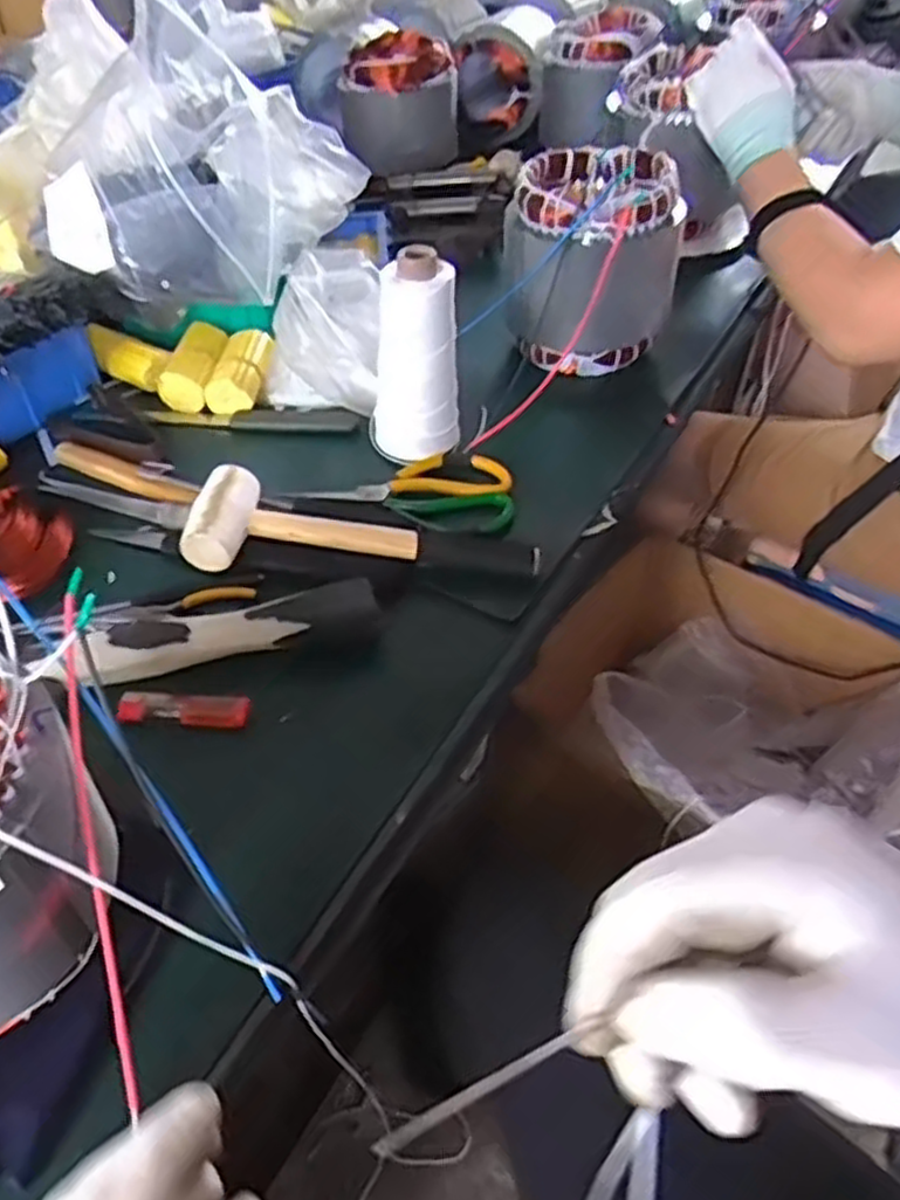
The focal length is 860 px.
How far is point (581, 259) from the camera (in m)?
0.739
